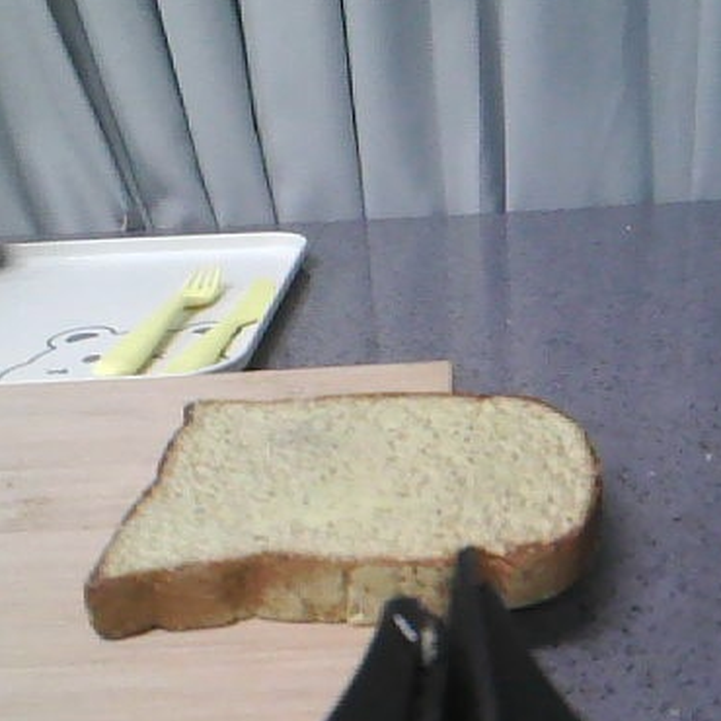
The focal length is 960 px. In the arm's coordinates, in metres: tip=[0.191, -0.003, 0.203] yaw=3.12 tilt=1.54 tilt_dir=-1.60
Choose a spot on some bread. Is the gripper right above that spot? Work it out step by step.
Bread: at (312, 509)
Spot straight below the gripper: below the picture
Offset right in the picture ~ -0.041 m
Offset up in the picture ~ 0.152 m
Picture right, in the arm's axes = (cos(yaw), sin(yaw)) = (cos(3.12), sin(3.12)) = (-1.000, 0.022)
Picture up, in the arm's axes = (-sin(yaw), cos(yaw)) = (-0.022, -1.000)
Move = offset right * picture right + offset up * picture up = -0.041 * (-1.000, 0.022) + 0.152 * (-0.022, -1.000) = (0.038, -0.153) m
Target = tip + move = (0.191, -0.003) + (0.038, -0.153) = (0.229, -0.156) m
Distance to move = sqrt(0.038**2 + (-0.153)**2) = 0.158 m
Lined up (within 0.02 m)? 0.158 >= 0.02, so no
